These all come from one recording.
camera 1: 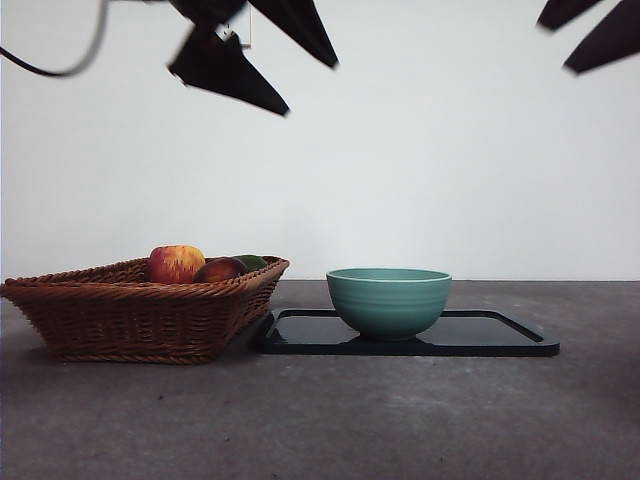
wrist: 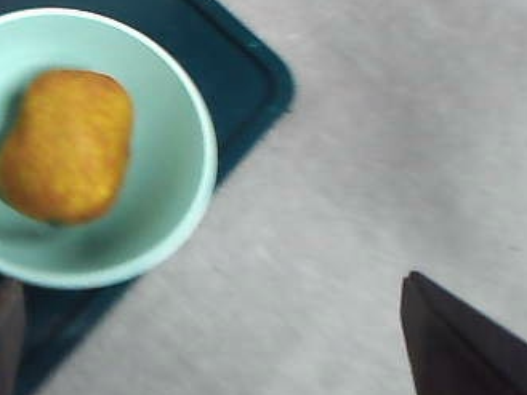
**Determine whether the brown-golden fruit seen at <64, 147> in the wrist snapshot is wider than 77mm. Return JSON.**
{"value": false}

